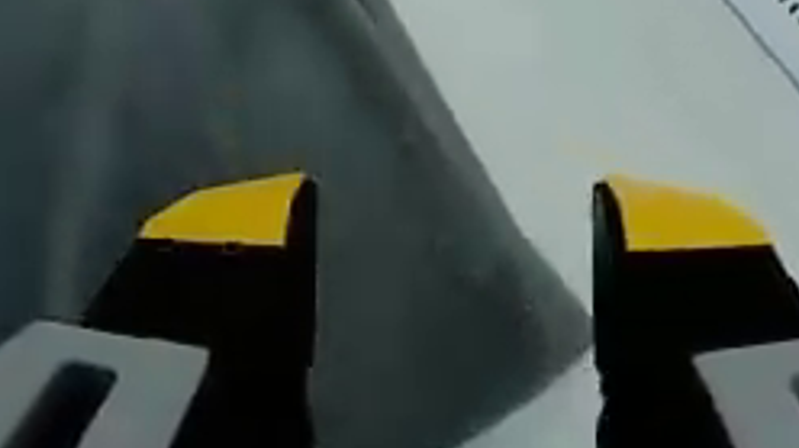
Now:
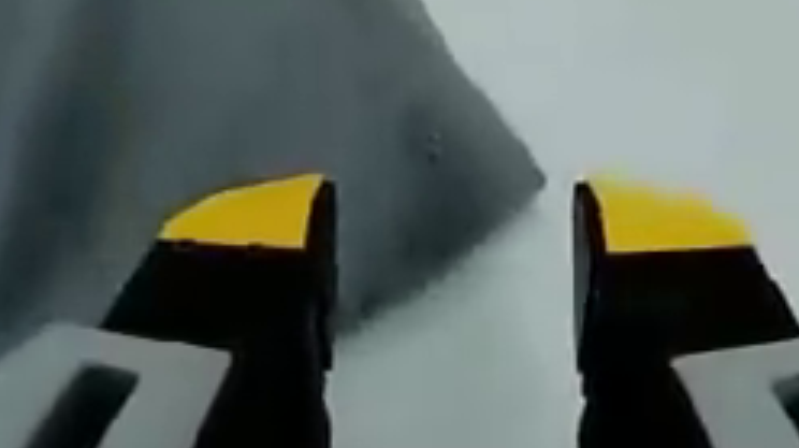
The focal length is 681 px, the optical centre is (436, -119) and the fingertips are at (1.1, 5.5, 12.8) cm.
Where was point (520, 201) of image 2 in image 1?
[562, 362]
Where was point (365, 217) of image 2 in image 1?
[395, 350]
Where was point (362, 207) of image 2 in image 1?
[392, 339]
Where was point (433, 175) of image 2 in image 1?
[471, 313]
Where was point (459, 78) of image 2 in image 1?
[501, 224]
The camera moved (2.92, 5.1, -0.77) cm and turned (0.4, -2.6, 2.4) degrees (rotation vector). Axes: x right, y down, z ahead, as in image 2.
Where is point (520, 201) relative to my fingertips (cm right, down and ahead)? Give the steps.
Same point in image 1: (562, 362)
Lens distortion: too large to triangulate
Depth ~ 17.6 cm
Right of the camera ~ 2.4 cm
Down from the camera ~ 9.0 cm
From the fingertips = (right, down, depth) - fingertips = (2.4, 9.0, 17.6) - (1.1, 5.5, 12.8) = (1.3, 3.5, 4.8) cm
Between the fingers? no
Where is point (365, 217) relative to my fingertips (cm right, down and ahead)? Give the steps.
Same point in image 1: (395, 350)
Lens distortion: too large to triangulate
Depth ~ 17.4 cm
Right of the camera ~ -2.0 cm
Down from the camera ~ 9.5 cm
From the fingertips = (right, down, depth) - fingertips = (-2.0, 9.5, 17.4) - (1.1, 5.5, 12.8) = (-3.1, 4.0, 4.6) cm
Between the fingers? no
